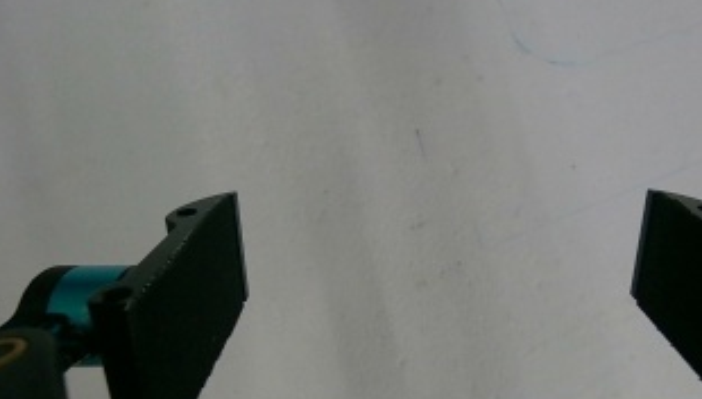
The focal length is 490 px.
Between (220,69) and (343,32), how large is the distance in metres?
0.059

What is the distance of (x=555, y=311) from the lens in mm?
243

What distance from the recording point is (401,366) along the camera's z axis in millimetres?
233

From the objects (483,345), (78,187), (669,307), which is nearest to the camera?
(669,307)

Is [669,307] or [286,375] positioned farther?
[286,375]

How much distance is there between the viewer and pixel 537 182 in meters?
0.243

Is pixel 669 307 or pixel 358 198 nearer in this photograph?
pixel 669 307

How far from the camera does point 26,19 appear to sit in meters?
0.217

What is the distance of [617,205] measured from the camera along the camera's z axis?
249 millimetres

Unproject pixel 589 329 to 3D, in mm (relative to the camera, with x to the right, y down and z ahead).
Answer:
(123, 67, 245)

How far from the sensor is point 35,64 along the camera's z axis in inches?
8.55

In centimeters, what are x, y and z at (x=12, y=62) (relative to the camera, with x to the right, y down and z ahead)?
(-14.3, -5.8, 21.6)

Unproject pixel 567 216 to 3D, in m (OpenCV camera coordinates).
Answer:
(0.111, 0.009, 0.245)

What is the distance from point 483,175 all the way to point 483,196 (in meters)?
0.010

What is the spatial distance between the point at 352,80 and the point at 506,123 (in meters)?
0.080

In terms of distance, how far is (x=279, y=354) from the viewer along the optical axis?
0.226 m

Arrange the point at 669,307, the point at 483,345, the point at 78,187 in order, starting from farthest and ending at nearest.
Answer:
the point at 483,345
the point at 78,187
the point at 669,307

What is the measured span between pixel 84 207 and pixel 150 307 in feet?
0.563

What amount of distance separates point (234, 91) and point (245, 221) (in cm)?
5.9

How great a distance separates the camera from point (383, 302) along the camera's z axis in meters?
0.233

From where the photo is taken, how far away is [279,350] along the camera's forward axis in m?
0.226

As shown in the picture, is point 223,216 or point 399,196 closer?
point 223,216

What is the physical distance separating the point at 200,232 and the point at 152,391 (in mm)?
26
